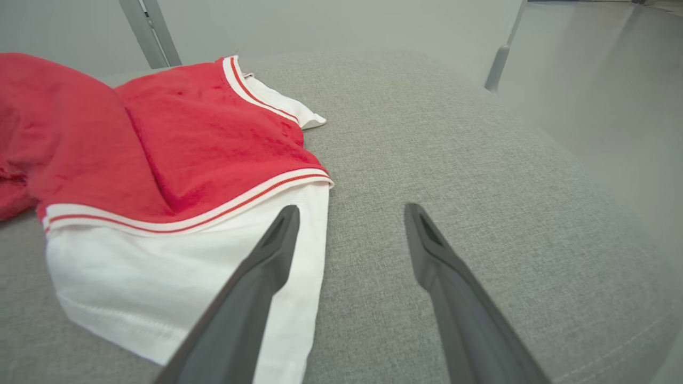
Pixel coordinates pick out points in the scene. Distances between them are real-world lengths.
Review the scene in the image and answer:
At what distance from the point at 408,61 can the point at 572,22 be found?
2769mm

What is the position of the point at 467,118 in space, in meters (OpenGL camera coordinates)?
(0.130, 0.075, -0.267)

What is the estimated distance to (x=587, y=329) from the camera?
0.140 meters

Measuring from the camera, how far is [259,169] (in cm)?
18.3

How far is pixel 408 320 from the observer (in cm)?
14.0

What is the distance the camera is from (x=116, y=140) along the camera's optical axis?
164 mm

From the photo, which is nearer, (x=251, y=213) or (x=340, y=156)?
(x=251, y=213)

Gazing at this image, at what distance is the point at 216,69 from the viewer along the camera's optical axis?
0.909 feet

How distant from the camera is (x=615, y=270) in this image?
0.163m

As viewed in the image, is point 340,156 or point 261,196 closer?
point 261,196

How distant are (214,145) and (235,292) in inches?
6.09

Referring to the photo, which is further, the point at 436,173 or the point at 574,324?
the point at 436,173

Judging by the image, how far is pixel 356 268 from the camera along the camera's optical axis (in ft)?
0.513

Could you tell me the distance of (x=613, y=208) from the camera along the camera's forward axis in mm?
198

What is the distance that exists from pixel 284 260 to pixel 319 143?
15.7 cm

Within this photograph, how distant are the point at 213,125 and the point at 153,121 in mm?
43

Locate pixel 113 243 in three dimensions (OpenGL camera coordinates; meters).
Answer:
(-0.112, -0.026, -0.127)

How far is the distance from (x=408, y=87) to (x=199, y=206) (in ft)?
0.850

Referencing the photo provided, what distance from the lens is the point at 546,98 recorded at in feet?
3.749

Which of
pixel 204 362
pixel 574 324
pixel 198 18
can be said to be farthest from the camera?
pixel 198 18

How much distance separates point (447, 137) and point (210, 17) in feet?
2.138

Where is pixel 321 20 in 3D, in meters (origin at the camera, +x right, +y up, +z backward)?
(-0.047, 0.440, -0.663)

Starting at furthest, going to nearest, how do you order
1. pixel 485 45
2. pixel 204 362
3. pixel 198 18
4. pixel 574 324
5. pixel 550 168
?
pixel 485 45, pixel 198 18, pixel 550 168, pixel 574 324, pixel 204 362
